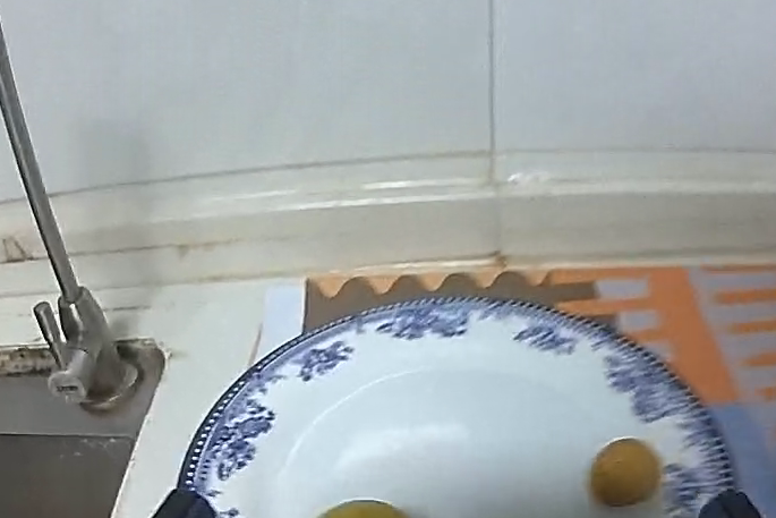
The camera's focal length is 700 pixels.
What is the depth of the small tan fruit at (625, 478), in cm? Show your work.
Real span ~ 2.7 cm
Endpoints: (625, 438), (625, 507)
Span in pixels = 507 - 438 = 69 px
Distance = focal length * real span / span in pixels = 700 * 2.7 / 69 = 27.4 cm
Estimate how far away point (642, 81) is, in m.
0.363
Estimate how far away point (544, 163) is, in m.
0.392
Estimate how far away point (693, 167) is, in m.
0.395
